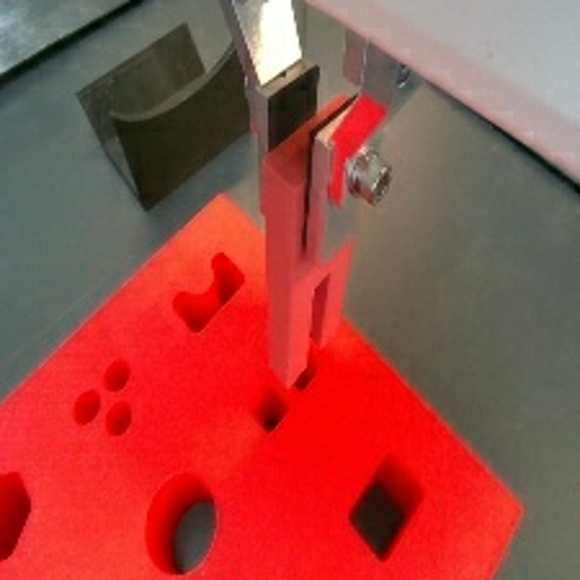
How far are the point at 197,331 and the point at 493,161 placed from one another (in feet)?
0.927

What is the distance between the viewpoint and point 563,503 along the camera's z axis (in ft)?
0.799

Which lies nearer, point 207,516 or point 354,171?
point 354,171

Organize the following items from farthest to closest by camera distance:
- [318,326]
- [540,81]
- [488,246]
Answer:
[488,246] > [318,326] > [540,81]

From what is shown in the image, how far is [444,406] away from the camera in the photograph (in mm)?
270

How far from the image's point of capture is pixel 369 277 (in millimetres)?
315

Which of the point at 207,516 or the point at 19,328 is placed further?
the point at 19,328

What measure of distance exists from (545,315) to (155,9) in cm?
47.6

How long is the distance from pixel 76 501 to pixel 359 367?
0.159 metres

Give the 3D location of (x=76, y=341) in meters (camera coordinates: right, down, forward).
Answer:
(-0.129, 0.023, 0.238)

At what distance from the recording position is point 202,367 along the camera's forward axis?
230mm

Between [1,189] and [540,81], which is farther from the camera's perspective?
[1,189]

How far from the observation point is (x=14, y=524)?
224 mm

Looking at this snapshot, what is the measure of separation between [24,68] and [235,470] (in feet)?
1.430

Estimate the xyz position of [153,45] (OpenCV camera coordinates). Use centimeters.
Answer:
(-13.2, -17.8, 38.8)

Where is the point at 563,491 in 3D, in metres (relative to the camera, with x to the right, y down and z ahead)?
(0.166, 0.092, 0.247)

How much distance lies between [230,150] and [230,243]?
0.438 feet

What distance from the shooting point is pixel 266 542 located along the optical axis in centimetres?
19.2

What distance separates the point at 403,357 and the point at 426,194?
0.121 meters

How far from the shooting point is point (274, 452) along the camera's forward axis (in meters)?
0.210

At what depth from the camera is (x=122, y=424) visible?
22.6 centimetres

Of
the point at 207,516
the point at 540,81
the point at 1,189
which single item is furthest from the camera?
the point at 1,189

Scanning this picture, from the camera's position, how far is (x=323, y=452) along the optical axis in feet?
0.687
